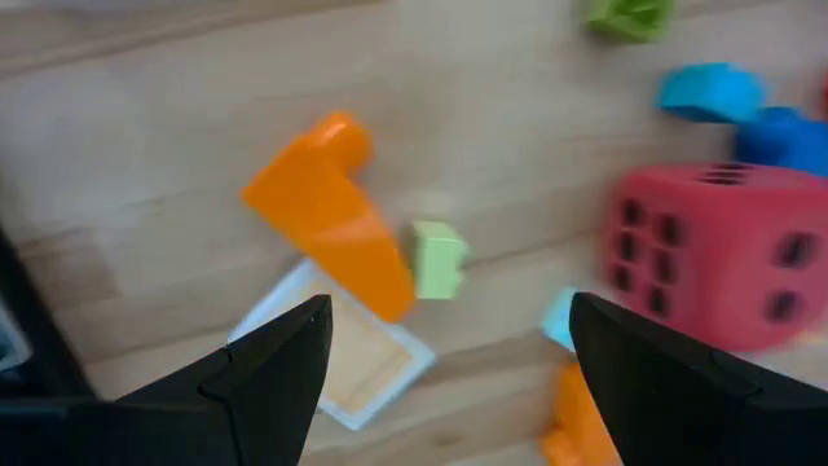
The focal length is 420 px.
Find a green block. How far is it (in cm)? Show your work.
Pixel: (630, 20)
Endpoints: (586, 21), (668, 21)
Size in the image = 668 - 586 = 82 px
Real size: about 3.7 cm
Distance from the camera = focal length * real size / size in the image = 420 * 3.7 / 82 = 19.0 cm
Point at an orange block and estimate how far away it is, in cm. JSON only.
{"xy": [303, 193], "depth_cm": 18.3}
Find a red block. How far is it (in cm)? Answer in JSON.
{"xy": [717, 234], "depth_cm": 17.8}
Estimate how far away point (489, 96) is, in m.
0.217
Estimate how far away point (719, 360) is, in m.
0.069
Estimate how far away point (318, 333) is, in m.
0.093
